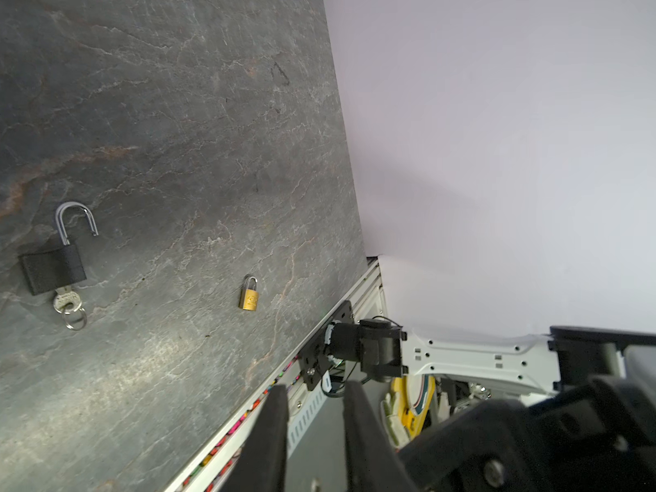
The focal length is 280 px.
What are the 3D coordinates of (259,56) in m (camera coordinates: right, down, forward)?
(-0.106, -0.274, 0.417)

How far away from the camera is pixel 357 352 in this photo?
1.600ft

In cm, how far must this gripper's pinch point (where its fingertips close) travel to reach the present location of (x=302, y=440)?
42.8

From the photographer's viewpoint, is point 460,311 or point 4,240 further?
point 460,311

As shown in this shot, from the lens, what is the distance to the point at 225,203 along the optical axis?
1.128 feet

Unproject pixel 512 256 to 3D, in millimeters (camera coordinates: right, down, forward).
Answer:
(413, 22, 652)

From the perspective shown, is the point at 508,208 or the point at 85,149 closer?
the point at 85,149

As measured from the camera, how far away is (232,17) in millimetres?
371

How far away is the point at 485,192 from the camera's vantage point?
0.64 m

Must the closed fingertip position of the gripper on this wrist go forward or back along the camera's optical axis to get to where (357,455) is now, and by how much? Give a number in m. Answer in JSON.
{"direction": "back", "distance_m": 0.025}

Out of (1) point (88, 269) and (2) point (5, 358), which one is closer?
(2) point (5, 358)

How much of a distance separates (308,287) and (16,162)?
385 millimetres

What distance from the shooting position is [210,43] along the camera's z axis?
338 millimetres

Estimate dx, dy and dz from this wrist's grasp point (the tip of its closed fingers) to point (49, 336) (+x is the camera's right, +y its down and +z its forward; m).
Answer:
(-0.203, 0.014, 0.101)

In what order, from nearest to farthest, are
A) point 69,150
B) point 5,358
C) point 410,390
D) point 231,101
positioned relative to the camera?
point 5,358 < point 69,150 < point 231,101 < point 410,390

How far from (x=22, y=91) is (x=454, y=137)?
2.217 feet

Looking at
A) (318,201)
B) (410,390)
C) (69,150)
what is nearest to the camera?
(69,150)

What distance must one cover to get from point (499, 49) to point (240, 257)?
0.62 m

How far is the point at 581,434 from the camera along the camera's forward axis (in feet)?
0.33

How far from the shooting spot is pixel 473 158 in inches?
24.55

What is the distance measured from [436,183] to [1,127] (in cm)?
68.7

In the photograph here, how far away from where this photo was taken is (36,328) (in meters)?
0.19

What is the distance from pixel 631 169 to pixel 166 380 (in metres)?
0.80

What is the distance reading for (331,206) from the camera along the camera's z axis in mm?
586

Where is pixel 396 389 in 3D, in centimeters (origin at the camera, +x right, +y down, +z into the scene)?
(18.6, 36.9, 77.9)

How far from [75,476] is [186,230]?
0.21m

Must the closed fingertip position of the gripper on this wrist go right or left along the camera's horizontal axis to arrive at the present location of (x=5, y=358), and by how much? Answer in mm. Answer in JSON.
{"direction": "left", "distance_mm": 213}
